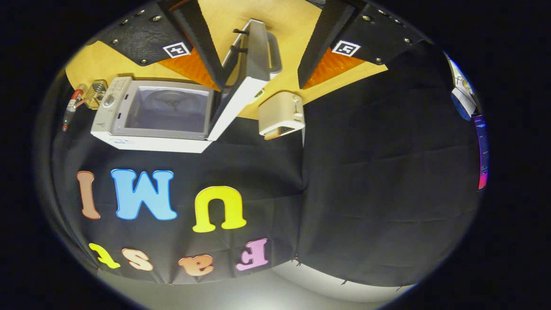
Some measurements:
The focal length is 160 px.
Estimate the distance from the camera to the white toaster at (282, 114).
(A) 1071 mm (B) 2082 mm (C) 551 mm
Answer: C
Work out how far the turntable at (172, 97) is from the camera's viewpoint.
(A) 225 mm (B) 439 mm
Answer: B
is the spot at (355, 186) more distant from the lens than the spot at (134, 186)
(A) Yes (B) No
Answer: A
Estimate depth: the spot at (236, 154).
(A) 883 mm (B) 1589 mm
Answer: A
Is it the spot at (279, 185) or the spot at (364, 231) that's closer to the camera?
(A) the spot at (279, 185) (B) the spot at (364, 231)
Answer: B
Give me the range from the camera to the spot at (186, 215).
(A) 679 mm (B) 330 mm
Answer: A
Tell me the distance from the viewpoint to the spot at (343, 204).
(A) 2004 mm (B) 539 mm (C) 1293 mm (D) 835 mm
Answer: D
